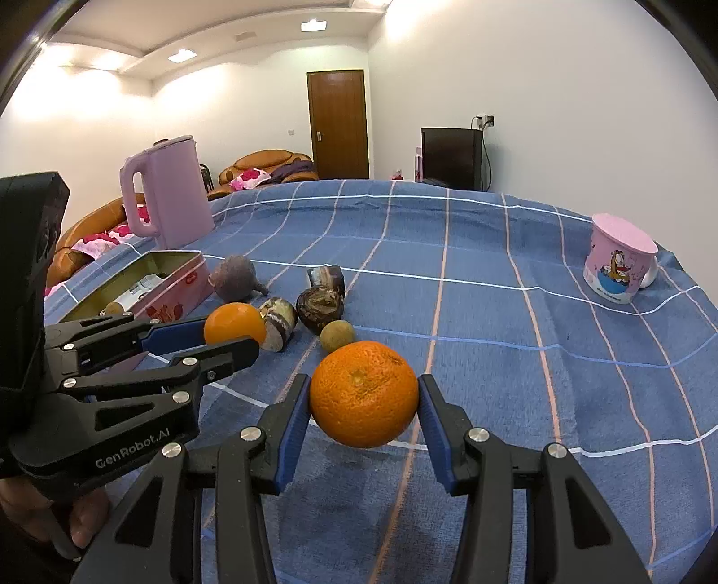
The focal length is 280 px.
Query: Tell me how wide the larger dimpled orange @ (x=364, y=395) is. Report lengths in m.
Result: approx. 0.044 metres
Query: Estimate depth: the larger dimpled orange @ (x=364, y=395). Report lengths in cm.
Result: approx. 9.8 centimetres
